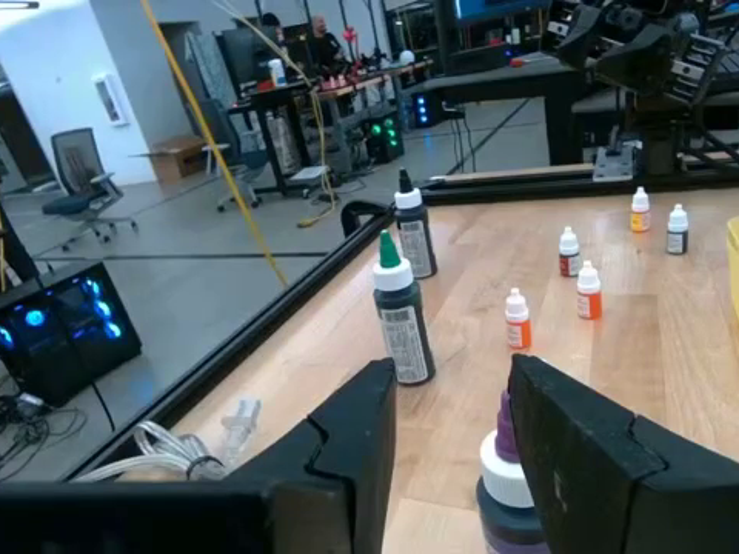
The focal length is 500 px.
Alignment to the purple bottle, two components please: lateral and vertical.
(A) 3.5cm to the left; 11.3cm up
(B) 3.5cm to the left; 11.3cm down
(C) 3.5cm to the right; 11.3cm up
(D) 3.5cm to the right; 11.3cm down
(D) 3.5cm to the right; 11.3cm down
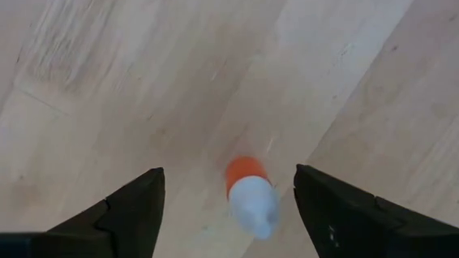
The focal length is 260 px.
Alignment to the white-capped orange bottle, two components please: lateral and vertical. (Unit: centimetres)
0.8cm to the right; 0.2cm down
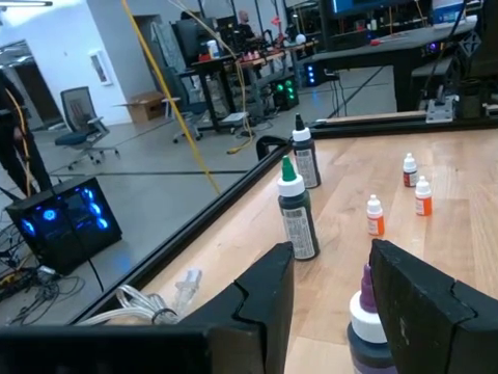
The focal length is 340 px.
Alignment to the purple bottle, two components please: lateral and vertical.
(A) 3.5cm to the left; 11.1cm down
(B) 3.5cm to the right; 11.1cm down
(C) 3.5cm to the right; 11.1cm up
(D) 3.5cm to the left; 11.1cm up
(B) 3.5cm to the right; 11.1cm down
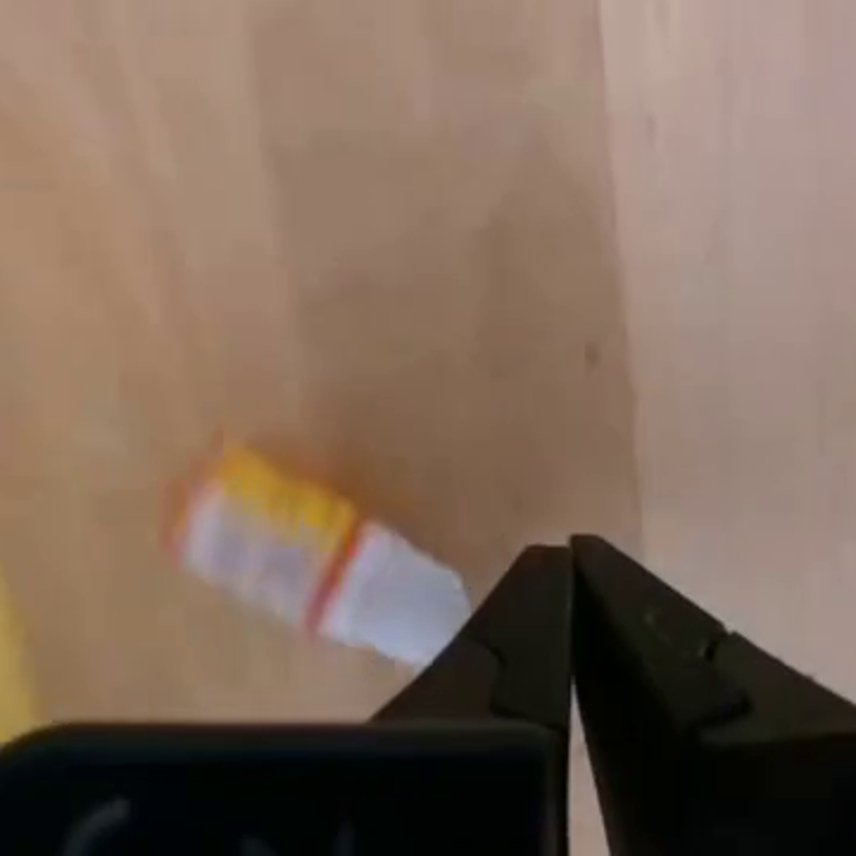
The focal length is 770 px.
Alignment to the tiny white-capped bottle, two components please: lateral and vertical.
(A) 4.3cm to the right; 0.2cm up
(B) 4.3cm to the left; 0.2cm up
(B) 4.3cm to the left; 0.2cm up
